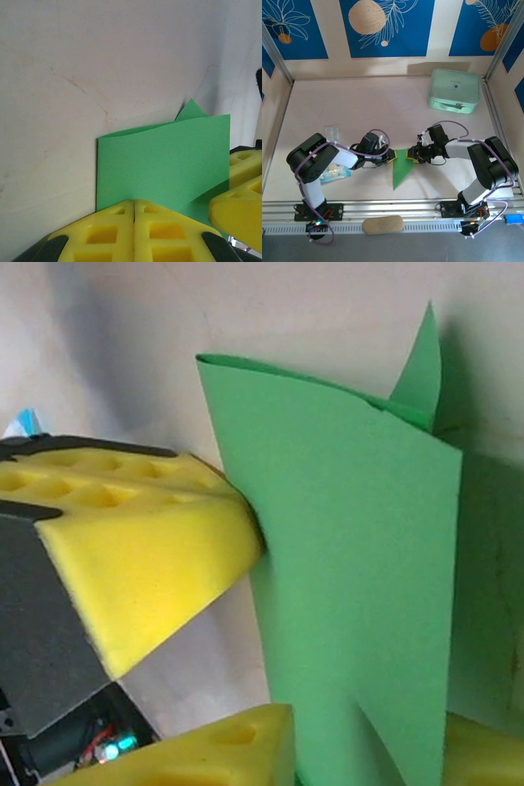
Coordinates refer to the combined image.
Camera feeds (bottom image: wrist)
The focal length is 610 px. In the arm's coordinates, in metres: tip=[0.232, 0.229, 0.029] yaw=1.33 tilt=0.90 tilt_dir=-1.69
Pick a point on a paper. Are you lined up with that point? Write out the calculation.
Paper: at (350, 545)
Going straight down, the gripper lands at: (366, 720)
Offset right in the image ≈ -0.007 m
Offset up in the image ≈ 0.028 m
Image right, in the arm's axes = (cos(yaw), sin(yaw)) = (cos(1.33), sin(1.33)) = (0.238, 0.971)
Image up, in the arm's axes = (-sin(yaw), cos(yaw)) = (-0.971, 0.238)
Move = offset right × image right + offset up × image up = -0.007 × (0.238, 0.971) + 0.028 × (-0.971, 0.238) = (-0.029, 0.000) m
Target = tip + move = (0.232, 0.229) + (-0.029, 0.000) = (0.203, 0.229) m
Distance to move = √((-0.029)² + 0.000²) = 0.029 m
Lined up (within 0.02 m)? 0.029 ≥ 0.02, so no
